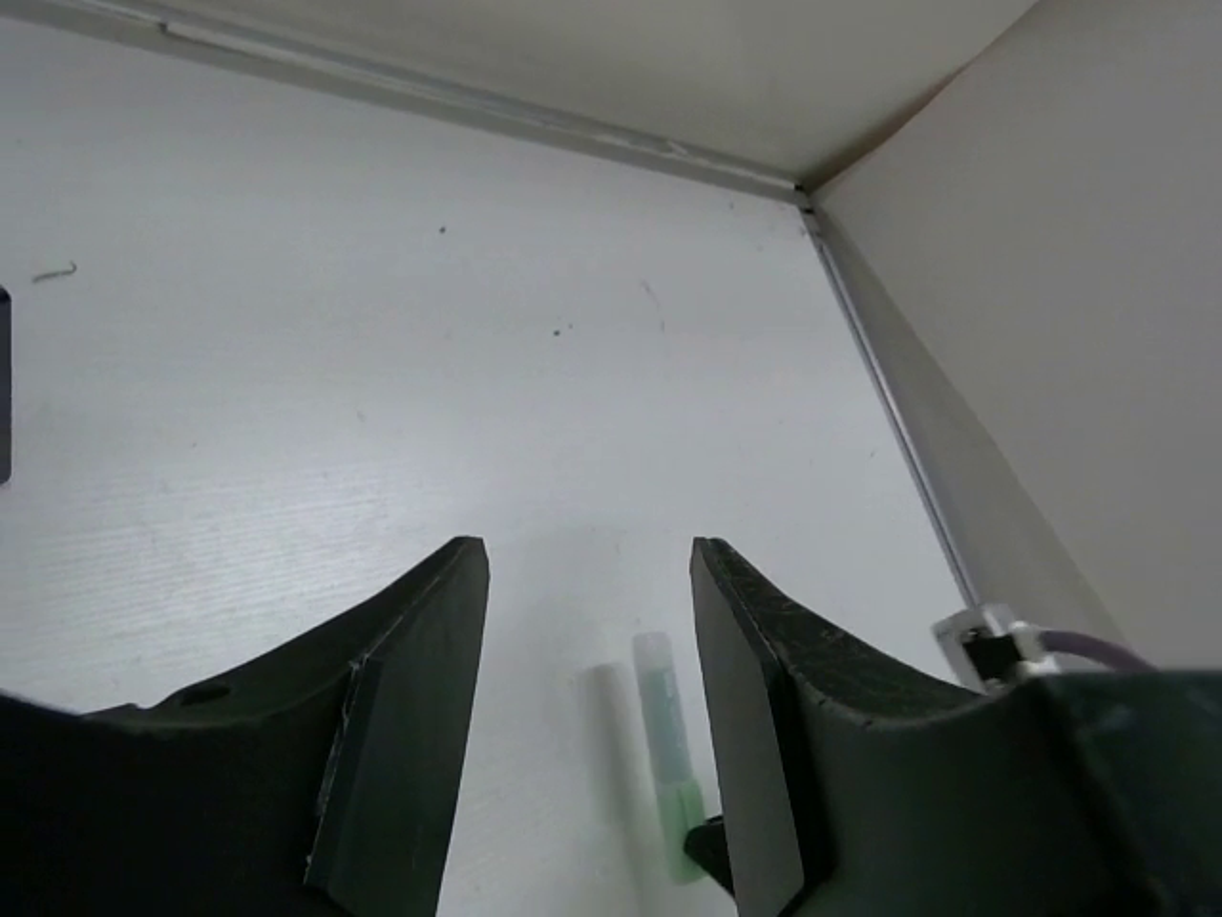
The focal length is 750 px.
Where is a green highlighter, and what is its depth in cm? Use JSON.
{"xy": [680, 803], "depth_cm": 36.7}
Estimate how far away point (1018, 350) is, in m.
0.69
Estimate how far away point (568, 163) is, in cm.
55.8
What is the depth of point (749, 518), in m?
0.53
